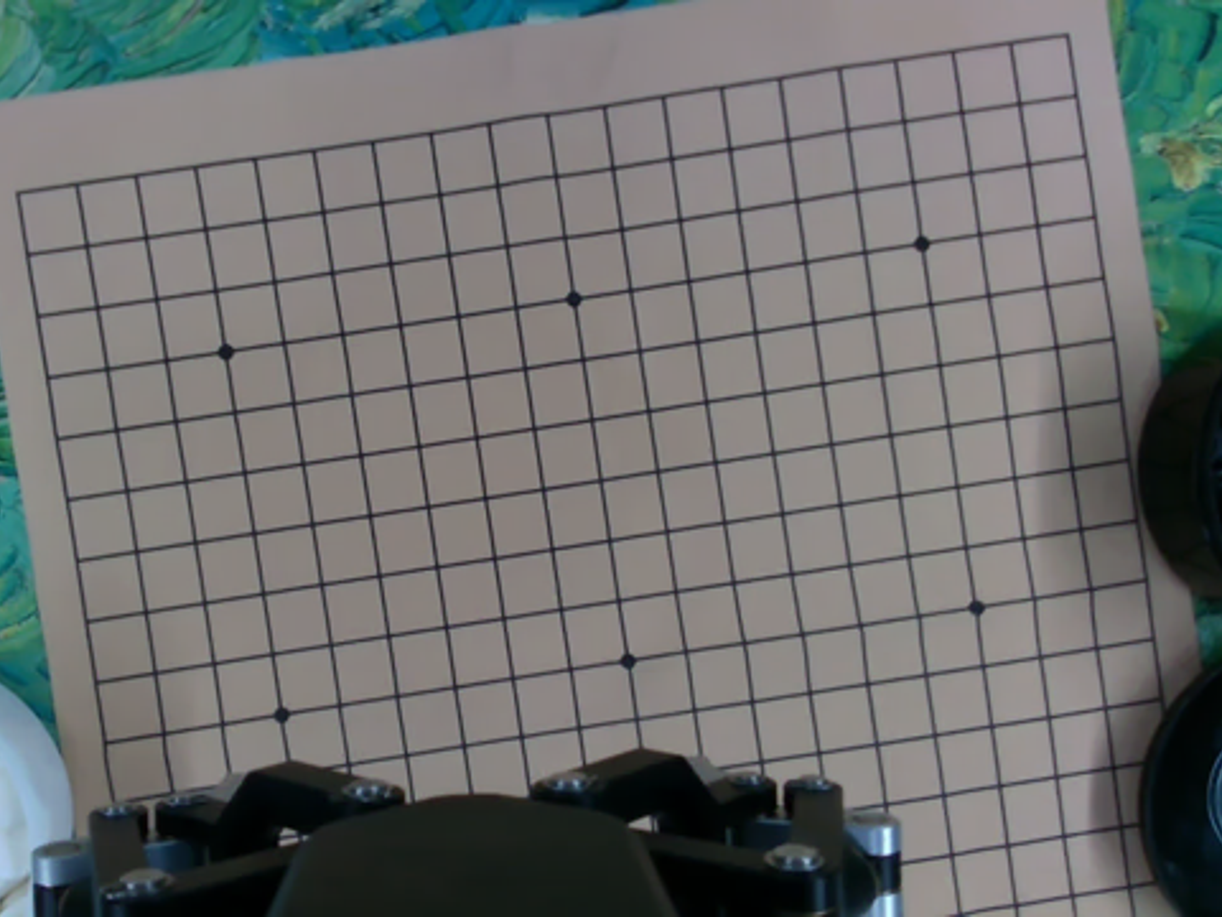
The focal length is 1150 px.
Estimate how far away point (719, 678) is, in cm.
44.9
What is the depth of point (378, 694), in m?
0.447
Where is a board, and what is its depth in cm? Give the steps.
Pixel: (581, 345)
Edges: (39, 574), (1135, 430)
Size in the image = sqrt((1135 - 39)^2 + (574 - 430)^2) = 1105 px
Physical size ≈ 42.8 cm
Distance from the camera = focal length * physical size / size in the image = 1150 * 42.8 / 1105 = 44.5 cm
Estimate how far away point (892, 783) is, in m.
0.450
